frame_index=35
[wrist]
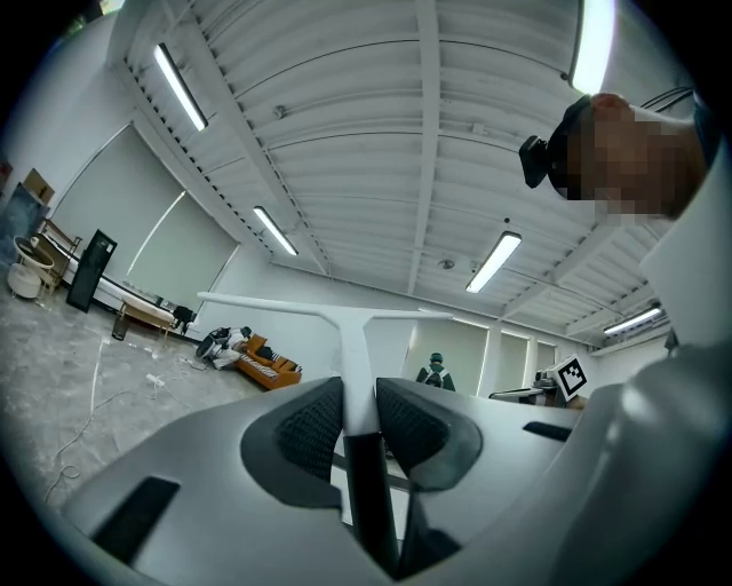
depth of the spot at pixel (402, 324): 3.69 m
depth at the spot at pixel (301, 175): 1.94 m
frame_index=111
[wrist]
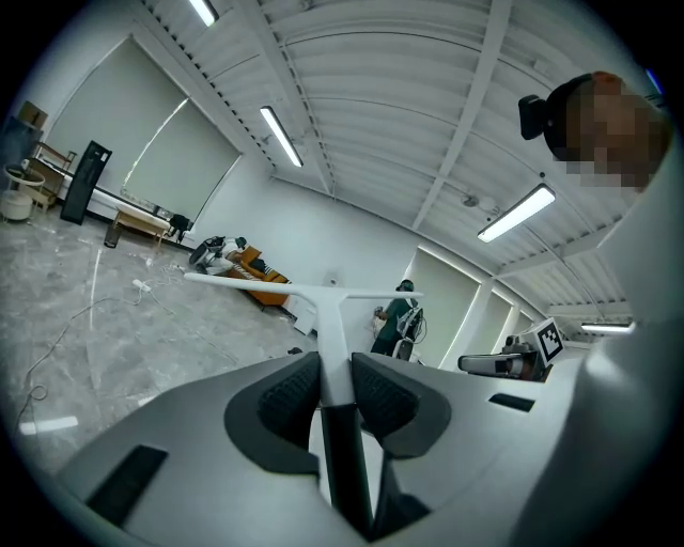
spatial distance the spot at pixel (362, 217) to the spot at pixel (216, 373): 3.66 m
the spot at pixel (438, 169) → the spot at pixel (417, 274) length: 2.10 m
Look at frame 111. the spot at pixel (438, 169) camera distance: 1.70 m
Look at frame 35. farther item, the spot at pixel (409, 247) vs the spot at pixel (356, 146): the spot at pixel (409, 247)
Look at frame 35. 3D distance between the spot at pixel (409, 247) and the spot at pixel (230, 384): 3.68 m
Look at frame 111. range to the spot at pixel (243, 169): 3.35 m
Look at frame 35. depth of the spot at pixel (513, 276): 2.29 m
